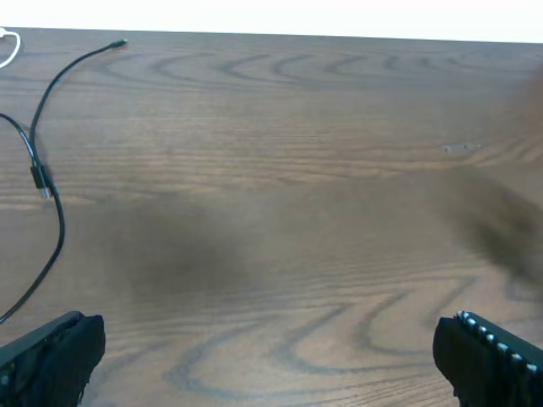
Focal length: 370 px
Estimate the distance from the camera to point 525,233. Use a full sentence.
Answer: In camera coordinates, point 525,233 has a depth of 55.8 cm.
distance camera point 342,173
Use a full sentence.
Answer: The image puts point 342,173 at a depth of 55.2 cm.
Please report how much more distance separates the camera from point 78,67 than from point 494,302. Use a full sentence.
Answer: The difference in camera distance, point 78,67 minus point 494,302, is 7.9 cm.
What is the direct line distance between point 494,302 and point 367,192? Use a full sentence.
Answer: The segment joining point 494,302 and point 367,192 has a length of 22.2 cm.
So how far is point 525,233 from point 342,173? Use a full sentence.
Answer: In the real scene, point 525,233 and point 342,173 are separated by 29.8 cm, point to point.
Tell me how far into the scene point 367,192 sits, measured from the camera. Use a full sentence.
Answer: Measured from the camera, point 367,192 is 54.1 cm away.
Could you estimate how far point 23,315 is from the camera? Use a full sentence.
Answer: In this image, the depth of point 23,315 is roughly 37.0 cm.
